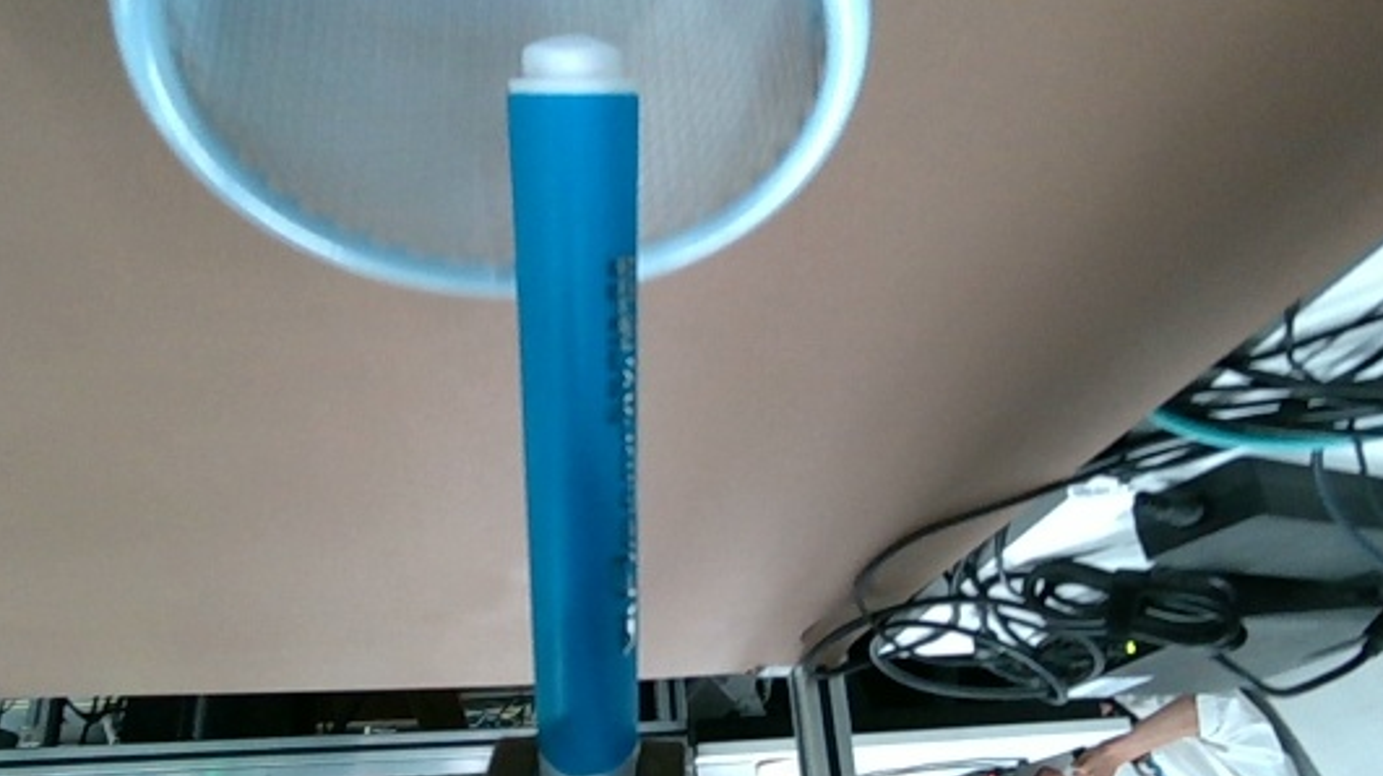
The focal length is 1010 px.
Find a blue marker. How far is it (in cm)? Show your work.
Position in the image: (576, 459)
Edges: (527, 501), (636, 501)
Span in the image = 636 − 527 = 109 px
True span ≈ 1.4 cm
Depth = focal length × true span / span in the image = 1010 × 1.4 / 109 = 13.0 cm
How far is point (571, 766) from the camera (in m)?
0.140
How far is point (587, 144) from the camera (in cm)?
10.7
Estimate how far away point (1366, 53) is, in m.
0.265
